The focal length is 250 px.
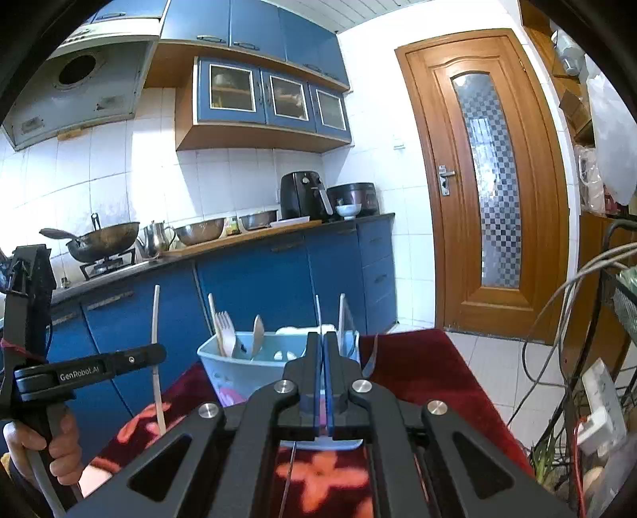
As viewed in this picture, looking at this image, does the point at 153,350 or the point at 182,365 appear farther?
the point at 182,365

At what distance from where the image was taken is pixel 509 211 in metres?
1.01

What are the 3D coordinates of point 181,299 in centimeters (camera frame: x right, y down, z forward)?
(-41.2, 6.8, 64.5)

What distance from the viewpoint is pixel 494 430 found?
20.4 centimetres

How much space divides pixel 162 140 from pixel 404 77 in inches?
58.37

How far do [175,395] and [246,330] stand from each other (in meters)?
0.45

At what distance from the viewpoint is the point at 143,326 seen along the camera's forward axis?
554 millimetres

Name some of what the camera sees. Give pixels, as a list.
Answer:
- clear plastic fork [344,319]

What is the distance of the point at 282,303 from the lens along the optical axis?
0.93 meters

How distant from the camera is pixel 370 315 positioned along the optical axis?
142.4cm

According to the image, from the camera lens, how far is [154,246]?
880 millimetres

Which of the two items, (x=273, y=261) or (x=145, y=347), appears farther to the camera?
(x=273, y=261)

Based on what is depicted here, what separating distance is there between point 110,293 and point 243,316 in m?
0.46

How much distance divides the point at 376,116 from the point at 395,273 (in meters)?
1.09

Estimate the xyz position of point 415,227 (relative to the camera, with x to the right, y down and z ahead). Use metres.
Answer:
(0.602, -0.313, 1.439)

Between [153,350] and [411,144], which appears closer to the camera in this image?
[153,350]

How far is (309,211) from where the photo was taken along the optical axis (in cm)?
124.1

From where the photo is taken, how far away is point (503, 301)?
114.2 centimetres
